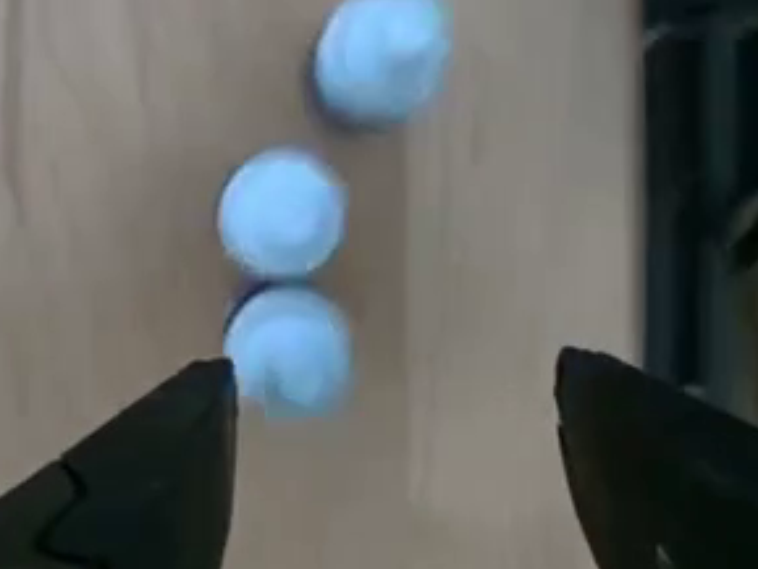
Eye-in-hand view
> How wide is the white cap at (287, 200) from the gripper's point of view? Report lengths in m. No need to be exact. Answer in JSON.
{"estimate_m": 0.02}
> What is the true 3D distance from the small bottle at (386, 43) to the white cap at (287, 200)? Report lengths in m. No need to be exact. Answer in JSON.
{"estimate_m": 0.03}
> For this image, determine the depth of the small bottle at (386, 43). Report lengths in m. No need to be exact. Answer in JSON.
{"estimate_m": 0.11}
